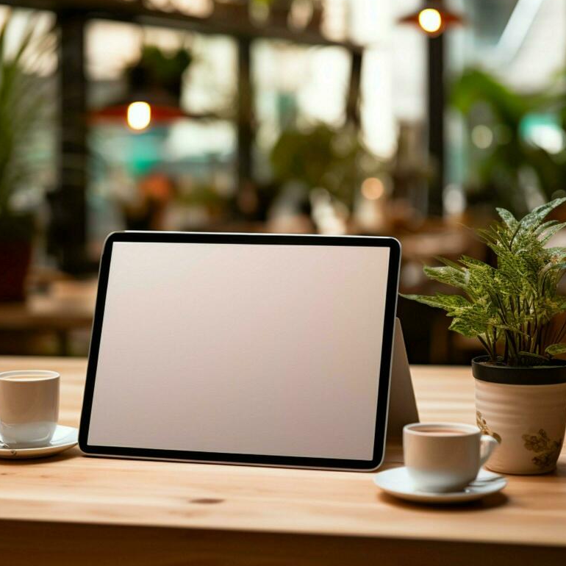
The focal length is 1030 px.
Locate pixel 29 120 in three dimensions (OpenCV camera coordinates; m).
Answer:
(-0.90, -0.58, 3.62)

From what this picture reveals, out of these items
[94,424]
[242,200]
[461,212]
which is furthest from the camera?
[461,212]

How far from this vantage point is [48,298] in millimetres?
3681

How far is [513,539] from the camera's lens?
3.01 feet

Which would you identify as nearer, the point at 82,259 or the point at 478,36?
the point at 82,259

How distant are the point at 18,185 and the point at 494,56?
5.60 metres

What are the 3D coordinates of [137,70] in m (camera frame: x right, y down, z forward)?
(-0.70, -1.02, 4.89)

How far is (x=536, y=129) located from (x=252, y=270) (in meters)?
7.37

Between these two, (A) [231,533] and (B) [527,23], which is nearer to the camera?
(A) [231,533]

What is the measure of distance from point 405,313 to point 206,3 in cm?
356

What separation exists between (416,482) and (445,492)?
0.03m

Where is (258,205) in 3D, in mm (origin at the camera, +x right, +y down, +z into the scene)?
(-140, -441, 5821)

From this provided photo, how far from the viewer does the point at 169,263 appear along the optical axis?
4.30 ft

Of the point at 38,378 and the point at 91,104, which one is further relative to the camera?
the point at 91,104

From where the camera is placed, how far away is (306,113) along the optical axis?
681cm

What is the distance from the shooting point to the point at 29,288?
145 inches

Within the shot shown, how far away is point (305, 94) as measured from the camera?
268 inches

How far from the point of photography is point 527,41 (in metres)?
8.26

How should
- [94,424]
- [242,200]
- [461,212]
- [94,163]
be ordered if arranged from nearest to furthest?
[94,424] < [94,163] < [242,200] < [461,212]

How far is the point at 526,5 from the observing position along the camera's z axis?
8.19 metres

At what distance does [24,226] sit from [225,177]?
111 inches

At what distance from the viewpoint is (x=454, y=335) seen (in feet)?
14.2

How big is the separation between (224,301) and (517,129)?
7081mm
